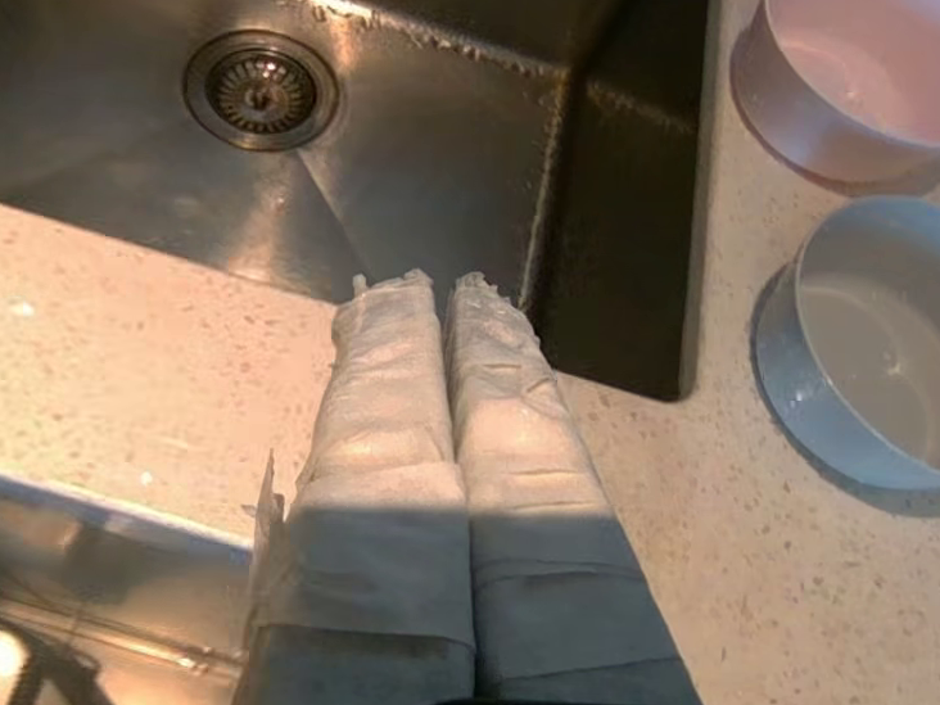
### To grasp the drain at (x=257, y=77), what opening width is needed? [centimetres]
11.8 cm.

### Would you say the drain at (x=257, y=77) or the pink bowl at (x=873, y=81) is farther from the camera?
The drain.

